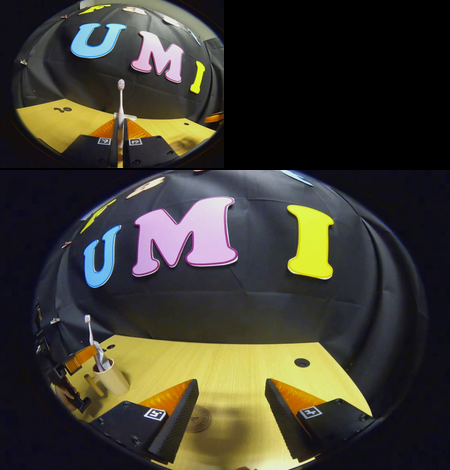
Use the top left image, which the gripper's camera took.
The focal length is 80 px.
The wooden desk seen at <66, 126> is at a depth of 0.198 meters.
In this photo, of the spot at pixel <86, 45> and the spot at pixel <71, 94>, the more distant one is the spot at pixel <71, 94>.
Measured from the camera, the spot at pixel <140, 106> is 0.392 meters away.
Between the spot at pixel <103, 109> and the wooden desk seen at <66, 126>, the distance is 0.269 meters.
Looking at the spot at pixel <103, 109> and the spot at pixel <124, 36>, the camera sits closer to the spot at pixel <124, 36>.
